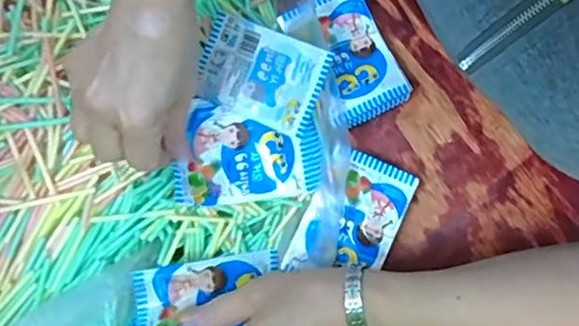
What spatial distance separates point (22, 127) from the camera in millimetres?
436

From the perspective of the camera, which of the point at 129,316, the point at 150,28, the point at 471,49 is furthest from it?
the point at 129,316

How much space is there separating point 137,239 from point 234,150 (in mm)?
93

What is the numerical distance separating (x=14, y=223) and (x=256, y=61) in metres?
0.20

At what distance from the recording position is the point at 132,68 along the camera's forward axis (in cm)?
35.0

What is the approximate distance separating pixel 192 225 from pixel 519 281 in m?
0.24

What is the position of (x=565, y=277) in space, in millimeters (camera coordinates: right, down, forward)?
(166, 68, 329)

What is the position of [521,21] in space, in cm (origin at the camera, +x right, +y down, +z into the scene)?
(10.5, -6.4, 23.9)

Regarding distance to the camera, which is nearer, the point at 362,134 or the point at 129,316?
the point at 129,316

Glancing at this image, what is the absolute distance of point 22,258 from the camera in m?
0.42

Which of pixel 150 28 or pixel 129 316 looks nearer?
pixel 150 28

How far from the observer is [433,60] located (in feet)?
1.53

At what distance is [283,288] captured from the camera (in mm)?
370

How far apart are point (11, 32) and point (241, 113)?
0.604 feet

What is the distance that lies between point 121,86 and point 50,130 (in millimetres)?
119

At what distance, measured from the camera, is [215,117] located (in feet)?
1.45

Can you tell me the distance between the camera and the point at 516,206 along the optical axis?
44.8 centimetres

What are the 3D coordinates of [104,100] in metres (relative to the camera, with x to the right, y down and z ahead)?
(-0.109, -0.039, 0.357)

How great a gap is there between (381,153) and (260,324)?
0.17m

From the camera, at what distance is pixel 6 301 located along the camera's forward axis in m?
0.41

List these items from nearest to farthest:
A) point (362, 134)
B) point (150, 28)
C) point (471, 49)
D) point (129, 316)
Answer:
point (471, 49) < point (150, 28) < point (129, 316) < point (362, 134)

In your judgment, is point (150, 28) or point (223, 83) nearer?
point (150, 28)

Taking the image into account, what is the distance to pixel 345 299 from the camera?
370 mm
